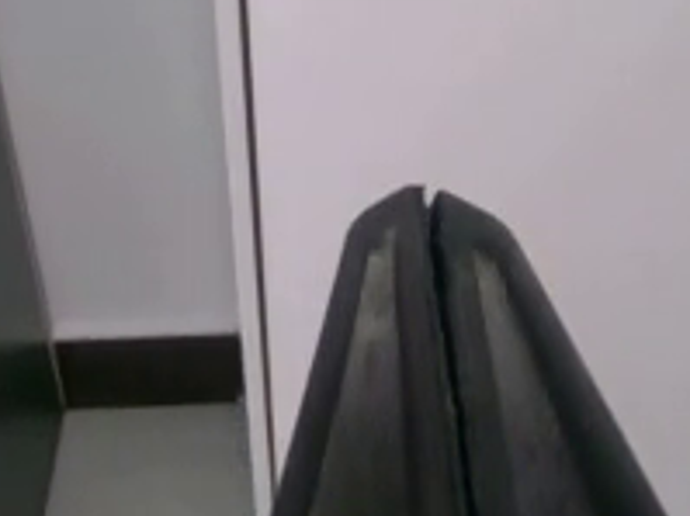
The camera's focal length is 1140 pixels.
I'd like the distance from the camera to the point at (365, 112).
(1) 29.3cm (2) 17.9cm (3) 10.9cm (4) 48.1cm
4
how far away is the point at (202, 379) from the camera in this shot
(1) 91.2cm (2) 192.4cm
1
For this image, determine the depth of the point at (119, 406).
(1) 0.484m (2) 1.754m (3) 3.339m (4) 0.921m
4
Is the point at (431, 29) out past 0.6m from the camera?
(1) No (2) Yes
1
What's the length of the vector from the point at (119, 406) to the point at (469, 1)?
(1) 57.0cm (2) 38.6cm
1
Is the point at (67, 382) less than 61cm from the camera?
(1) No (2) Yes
1
